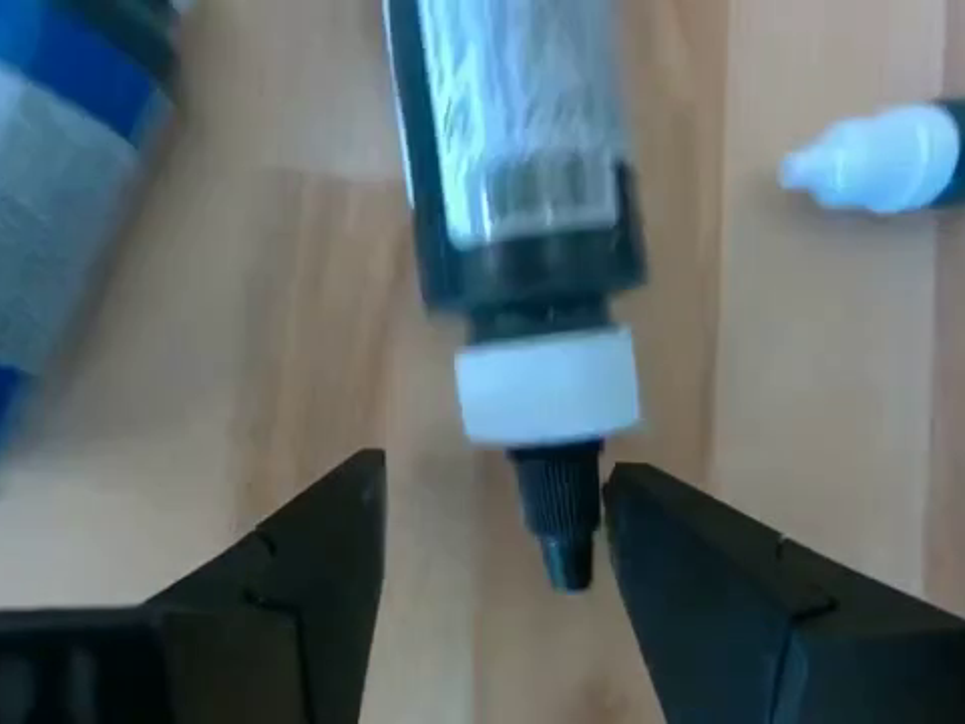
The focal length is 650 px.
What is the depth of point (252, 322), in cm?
11.5
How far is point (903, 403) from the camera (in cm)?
13.0
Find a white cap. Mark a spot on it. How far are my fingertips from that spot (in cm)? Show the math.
Where the fingertips would meet: at (504, 484), depth ≈ 11.0 cm
White cap: at (877, 163), depth ≈ 10.7 cm
Forward = object depth - fingertip depth = 10.7 - 11.0 = -0.3 cm
Right of the fingertips ≈ 6.2 cm
Down from the fingertips ≈ -5.3 cm
Distance = √(forward² + right² + down²) = √((-0.3)² + 6.2² + (-5.3)²) = 8.2 cm
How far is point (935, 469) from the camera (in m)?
0.131
